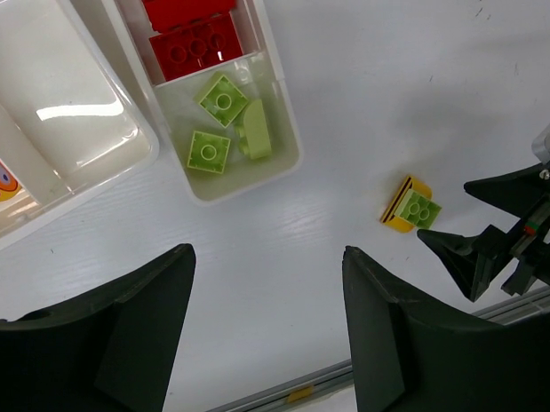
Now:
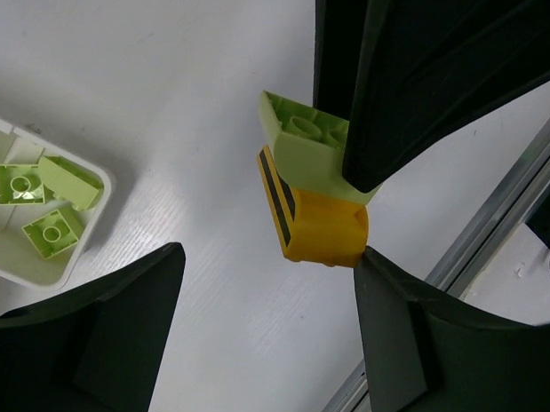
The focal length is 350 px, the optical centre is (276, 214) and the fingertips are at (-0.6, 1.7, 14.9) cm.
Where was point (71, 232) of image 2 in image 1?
[223, 162]
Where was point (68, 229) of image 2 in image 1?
[223, 159]
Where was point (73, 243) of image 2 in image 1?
[216, 171]
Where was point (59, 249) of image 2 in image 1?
[204, 166]
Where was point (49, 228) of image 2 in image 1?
[210, 147]
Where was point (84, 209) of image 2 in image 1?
[251, 157]
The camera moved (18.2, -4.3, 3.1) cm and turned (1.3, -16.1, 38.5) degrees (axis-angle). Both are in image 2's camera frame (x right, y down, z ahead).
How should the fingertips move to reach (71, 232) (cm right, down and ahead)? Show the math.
In image 1: (223, 162)
Lens distortion: small
With the camera's turn undone = (223, 162) rotated by (-1.3, 16.1, -38.5) degrees = (297, 182)
Disparity in x = 297 - 71 = 226 px
Pixels from centre = 297 - 276 = 21 px
Depth = (focal length * move right - pixels from centre * move ahead) / disparity = (350 * 18.2 - 21 * 3.1) / 226 = (6370 - 65.1) / 226 = 6304.9 / 226 = 27.9 cm
Right of the camera ~ -16.5 cm
Down from the camera ~ 1.4 cm
Offset = (right, down, depth) - fingertips = (-16.5, 1.4, 27.9) - (-0.6, 1.7, 14.9) = (-15.9, -0.3, 13.0) cm
Between the fingers? no
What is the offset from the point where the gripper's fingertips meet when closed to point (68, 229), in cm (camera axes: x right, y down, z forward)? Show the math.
In image 1: (223, 159)
Lens distortion: small
With the camera's turn undone = (223, 159) rotated by (-1.3, 16.1, -38.5) degrees = (295, 180)
Disparity in x = 295 - 68 = 227 px
Pixels from centre = 295 - 276 = 19 px
Depth = (focal length * move right - pixels from centre * move ahead) / disparity = (350 * 18.2 - 19 * 3.1) / 227 = (6370 - 58.9) / 227 = 6311.1 / 227 = 27.8 cm
Right of the camera ~ -16.7 cm
Down from the camera ~ 1.2 cm
Offset = (right, down, depth) - fingertips = (-16.7, 1.2, 27.8) - (-0.6, 1.7, 14.9) = (-16.1, -0.5, 12.9) cm
Between the fingers? no
